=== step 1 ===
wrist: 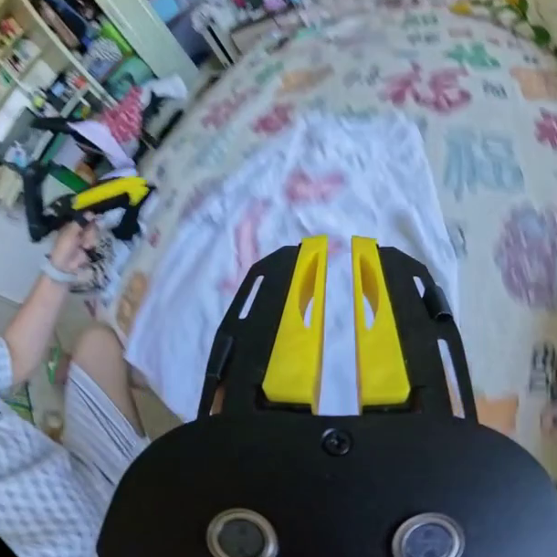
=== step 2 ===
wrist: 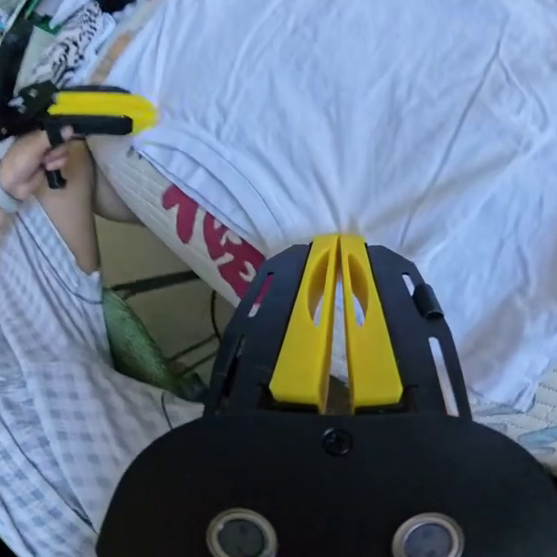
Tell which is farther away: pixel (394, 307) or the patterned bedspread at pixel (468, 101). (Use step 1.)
the patterned bedspread at pixel (468, 101)
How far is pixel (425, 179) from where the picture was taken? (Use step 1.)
13.3 in
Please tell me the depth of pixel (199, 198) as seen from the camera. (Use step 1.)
23.7 in
